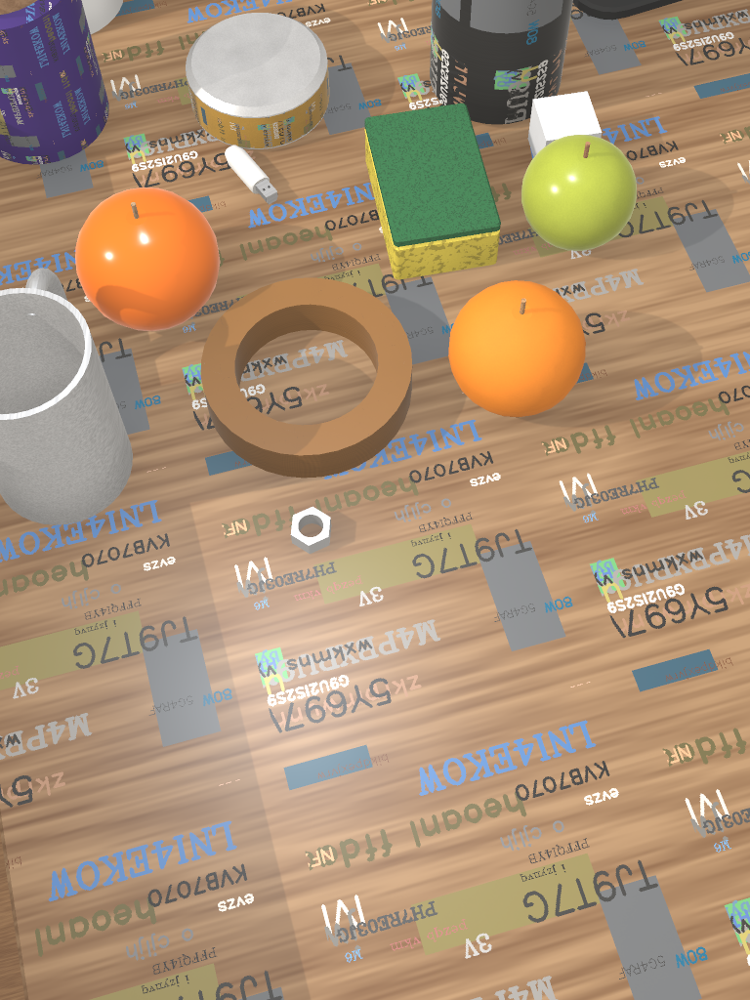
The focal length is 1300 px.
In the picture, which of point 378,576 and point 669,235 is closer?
point 378,576

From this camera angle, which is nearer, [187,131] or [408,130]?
[408,130]

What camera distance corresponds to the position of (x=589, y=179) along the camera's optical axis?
2.299ft

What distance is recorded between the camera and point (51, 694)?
63.1 cm

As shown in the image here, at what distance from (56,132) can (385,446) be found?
0.276 meters

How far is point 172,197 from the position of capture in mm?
689

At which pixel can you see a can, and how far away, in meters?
[258,80], 0.767 meters

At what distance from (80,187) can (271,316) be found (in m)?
0.164

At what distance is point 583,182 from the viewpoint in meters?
0.701

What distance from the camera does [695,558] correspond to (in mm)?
659

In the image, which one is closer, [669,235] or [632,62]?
[669,235]

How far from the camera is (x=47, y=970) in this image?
1.876 ft

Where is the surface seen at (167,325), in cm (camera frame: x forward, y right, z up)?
(70.1, -11.2, 9.4)

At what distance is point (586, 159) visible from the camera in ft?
2.310

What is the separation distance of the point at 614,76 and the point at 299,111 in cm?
20.2

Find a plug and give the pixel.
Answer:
[250, 173]

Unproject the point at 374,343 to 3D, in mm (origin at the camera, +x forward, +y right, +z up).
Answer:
(693, 0, 83)

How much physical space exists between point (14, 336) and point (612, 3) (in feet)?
1.460

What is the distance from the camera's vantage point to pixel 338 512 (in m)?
0.674
